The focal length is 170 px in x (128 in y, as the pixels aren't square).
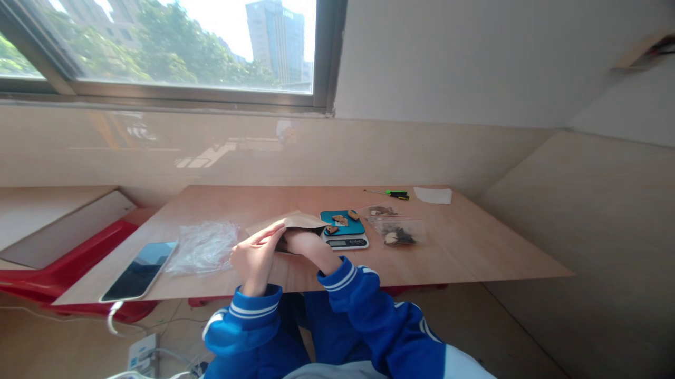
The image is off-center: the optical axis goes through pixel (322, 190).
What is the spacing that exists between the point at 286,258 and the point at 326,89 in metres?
0.66

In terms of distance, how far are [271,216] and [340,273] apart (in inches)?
15.07

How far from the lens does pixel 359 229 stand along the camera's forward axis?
0.52 m

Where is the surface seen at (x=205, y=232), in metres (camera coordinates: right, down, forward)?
(-0.338, 0.160, 0.488)

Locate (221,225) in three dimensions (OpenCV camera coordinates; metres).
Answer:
(-0.314, 0.146, 0.525)

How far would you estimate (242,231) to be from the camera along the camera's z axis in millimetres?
515

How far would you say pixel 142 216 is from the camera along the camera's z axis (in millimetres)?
798

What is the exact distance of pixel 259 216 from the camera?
22.87 inches

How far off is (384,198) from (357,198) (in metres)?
0.12

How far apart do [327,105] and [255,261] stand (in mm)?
592

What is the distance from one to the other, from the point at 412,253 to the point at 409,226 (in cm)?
11.0

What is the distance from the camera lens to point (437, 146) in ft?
2.52

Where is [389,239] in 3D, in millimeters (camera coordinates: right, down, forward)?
(201, 194, 503)

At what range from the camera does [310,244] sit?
0.30m

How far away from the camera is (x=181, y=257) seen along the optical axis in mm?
411

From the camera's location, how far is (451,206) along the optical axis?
2.249ft

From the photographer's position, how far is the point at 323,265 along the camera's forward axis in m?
0.28

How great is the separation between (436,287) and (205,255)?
3.949 feet
